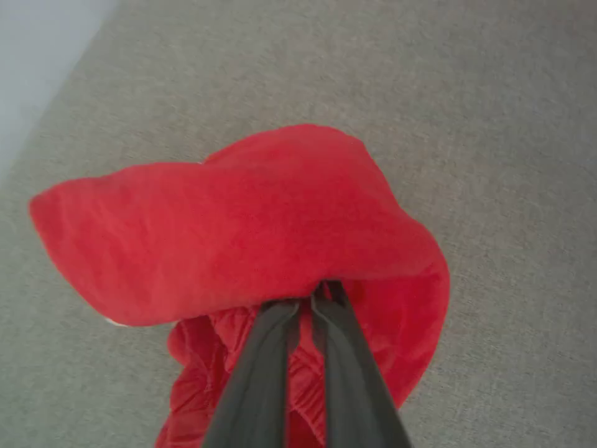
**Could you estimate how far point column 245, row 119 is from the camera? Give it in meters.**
0.220 meters

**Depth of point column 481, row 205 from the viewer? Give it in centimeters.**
19.0 centimeters

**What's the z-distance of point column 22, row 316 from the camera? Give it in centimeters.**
21.1 centimeters

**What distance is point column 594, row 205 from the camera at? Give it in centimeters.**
19.2 centimeters

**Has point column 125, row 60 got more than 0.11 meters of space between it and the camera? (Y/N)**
Y

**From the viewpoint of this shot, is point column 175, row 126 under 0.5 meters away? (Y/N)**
Y

